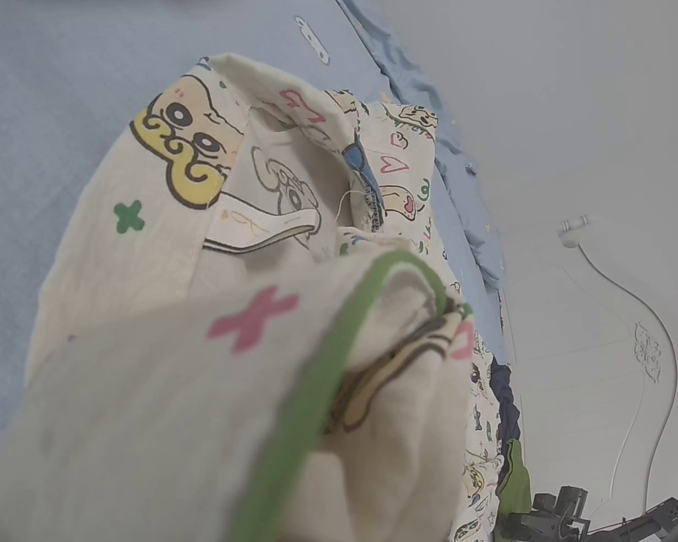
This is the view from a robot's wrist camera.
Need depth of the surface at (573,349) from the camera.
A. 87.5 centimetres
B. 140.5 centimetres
A

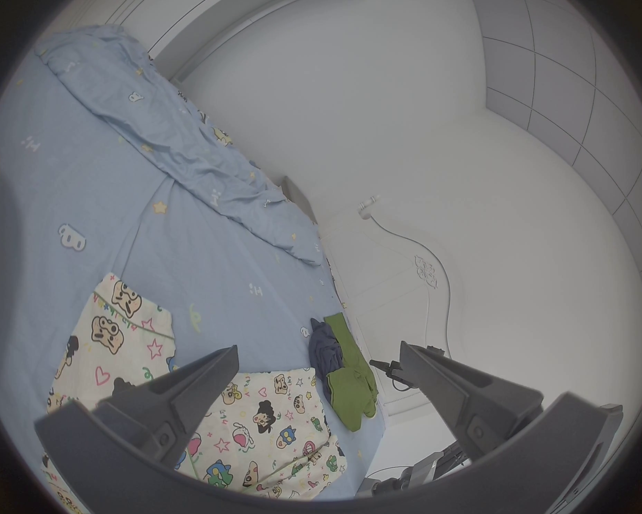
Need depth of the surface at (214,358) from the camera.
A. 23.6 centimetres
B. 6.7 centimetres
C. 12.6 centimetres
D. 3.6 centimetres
B

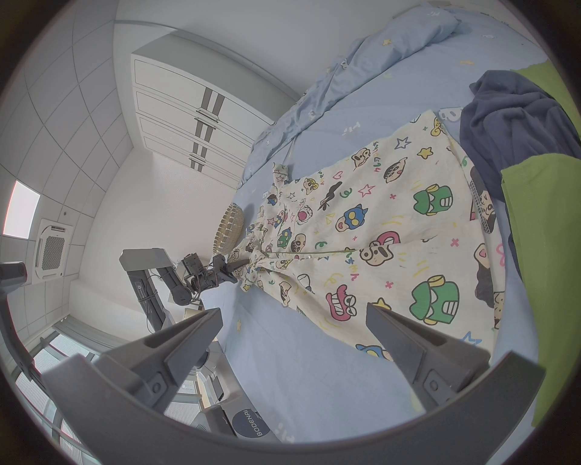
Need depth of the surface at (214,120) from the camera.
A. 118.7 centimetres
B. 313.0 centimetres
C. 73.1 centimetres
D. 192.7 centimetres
A

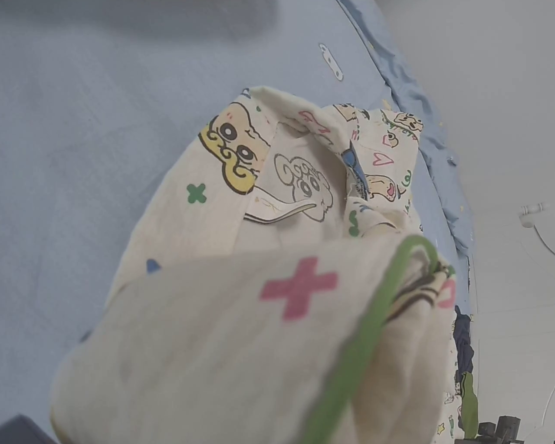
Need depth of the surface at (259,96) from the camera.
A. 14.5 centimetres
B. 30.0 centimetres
A

